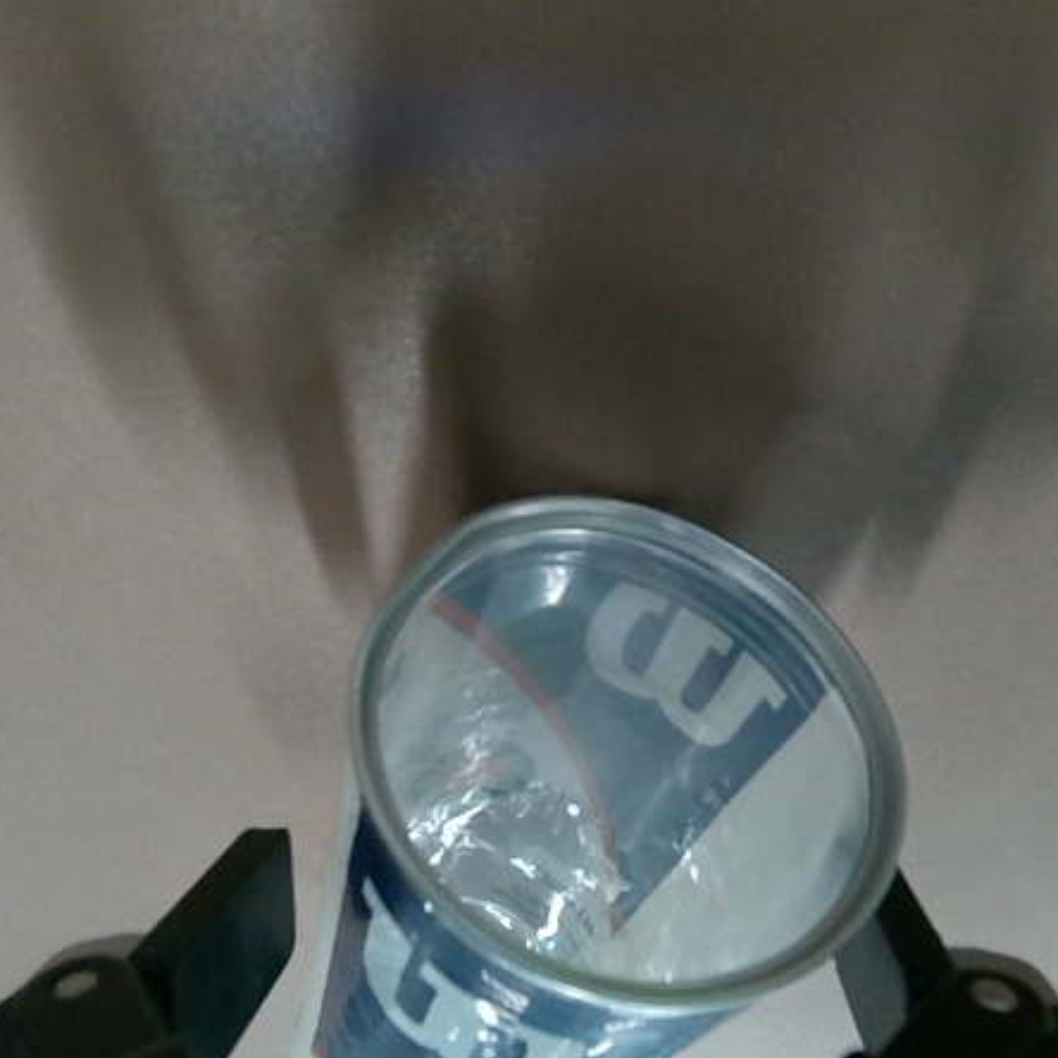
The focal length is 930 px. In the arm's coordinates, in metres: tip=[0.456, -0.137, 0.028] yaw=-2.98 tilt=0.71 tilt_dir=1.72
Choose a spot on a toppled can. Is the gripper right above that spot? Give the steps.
Toppled can: pixel (632, 792)
Where the gripper would land: (564, 890)
Error right in the image ≈ 0.012 m
Error up in the image ≈ 0.014 m
Image right, in the arm's axes = (cos(yaw), sin(yaw)) = (cos(-2.98), sin(-2.98)) = (-0.987, -0.161)
Image up, in the arm's axes = (-sin(yaw), cos(yaw)) = (0.161, -0.987)
Move = error right × image right + error up × image up = 0.012 × (-0.987, -0.161) + 0.014 × (0.161, -0.987) = (-0.010, -0.016) m
Target = tip + move = (0.456, -0.137) + (-0.010, -0.016) = (0.446, -0.153) m
Distance to move = √((-0.010)² + (-0.016)²) = 0.019 m
Lined up (within 0.02 m)? 0.019 < 0.02, so yes
